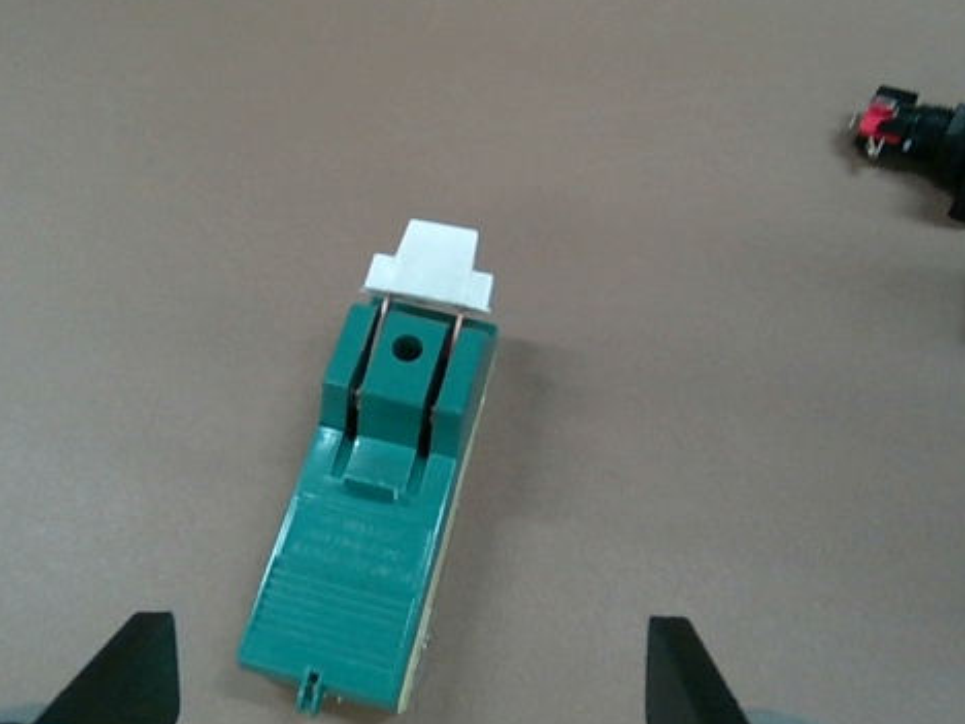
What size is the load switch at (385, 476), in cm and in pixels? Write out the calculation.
Physical size ≈ 14.2 cm
Edge pixels: (311, 713), (464, 229)
Size in the image = sqrt((464 - 311)^2 + (713 - 229)^2) = 508 px
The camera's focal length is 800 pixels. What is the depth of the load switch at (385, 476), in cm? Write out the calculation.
Depth = focal length * physical size / size in the image = 800 * 14.2 / 508 = 22.4 cm
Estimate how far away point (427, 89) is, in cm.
34.6
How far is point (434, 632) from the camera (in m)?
0.237
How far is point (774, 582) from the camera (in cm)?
24.7
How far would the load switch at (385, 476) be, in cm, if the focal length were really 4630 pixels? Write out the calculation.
Depth = focal length * physical size / size in the image = 4630 * 14.2 / 508 = 129.4 cm
